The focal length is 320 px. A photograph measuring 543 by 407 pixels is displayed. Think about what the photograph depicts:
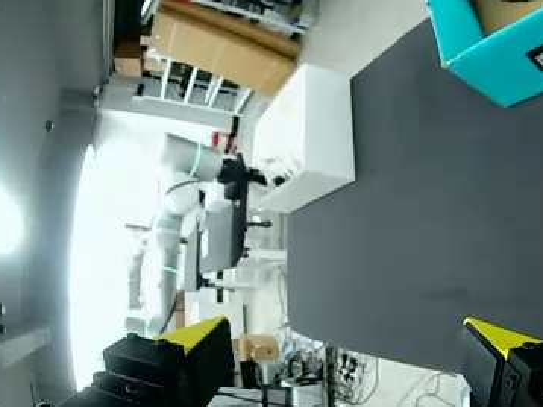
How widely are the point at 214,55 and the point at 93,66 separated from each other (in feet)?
7.608

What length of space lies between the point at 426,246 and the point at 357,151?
0.323 metres

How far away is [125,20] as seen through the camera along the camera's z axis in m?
4.136

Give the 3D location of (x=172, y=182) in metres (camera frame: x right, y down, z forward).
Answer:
(-0.279, -0.057, 0.865)

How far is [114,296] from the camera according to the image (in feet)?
13.721

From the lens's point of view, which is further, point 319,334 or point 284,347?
point 284,347

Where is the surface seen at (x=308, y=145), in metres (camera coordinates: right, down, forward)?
(0.081, -0.131, 0.712)

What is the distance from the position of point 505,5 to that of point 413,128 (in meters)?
0.311

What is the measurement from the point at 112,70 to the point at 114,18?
3.495 feet

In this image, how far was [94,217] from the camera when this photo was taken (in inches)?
170.70

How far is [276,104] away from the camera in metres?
0.948

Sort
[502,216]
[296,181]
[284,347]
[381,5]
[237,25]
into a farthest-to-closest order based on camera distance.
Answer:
[237,25] → [284,347] → [381,5] → [296,181] → [502,216]

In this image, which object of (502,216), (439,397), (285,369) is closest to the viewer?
(502,216)

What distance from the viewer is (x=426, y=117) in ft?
1.777

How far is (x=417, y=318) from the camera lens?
505mm

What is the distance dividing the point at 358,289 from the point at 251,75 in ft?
11.520

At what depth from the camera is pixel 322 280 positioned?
834 millimetres

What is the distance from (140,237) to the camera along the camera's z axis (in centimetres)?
178.0

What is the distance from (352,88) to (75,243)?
185.84 inches

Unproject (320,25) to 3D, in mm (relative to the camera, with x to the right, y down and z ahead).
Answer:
(423, -1872, 2980)

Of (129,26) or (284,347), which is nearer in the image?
(284,347)

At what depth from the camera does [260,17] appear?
10.454 ft

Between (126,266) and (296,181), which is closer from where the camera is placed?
(296,181)
